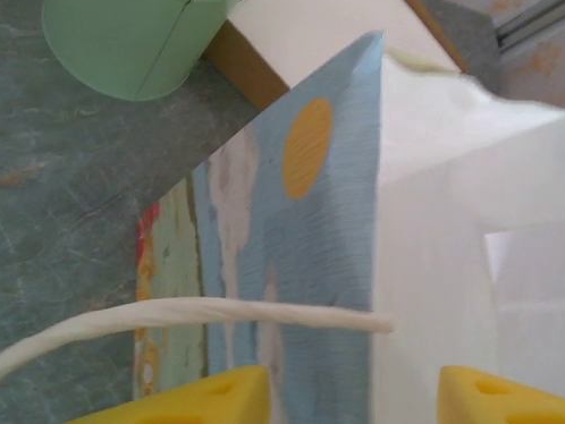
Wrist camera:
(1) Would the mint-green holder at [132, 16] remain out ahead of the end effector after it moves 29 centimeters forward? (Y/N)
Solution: N
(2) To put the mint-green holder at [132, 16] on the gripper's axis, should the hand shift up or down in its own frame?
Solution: up
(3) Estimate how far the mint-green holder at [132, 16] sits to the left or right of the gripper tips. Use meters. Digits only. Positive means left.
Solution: 0.124
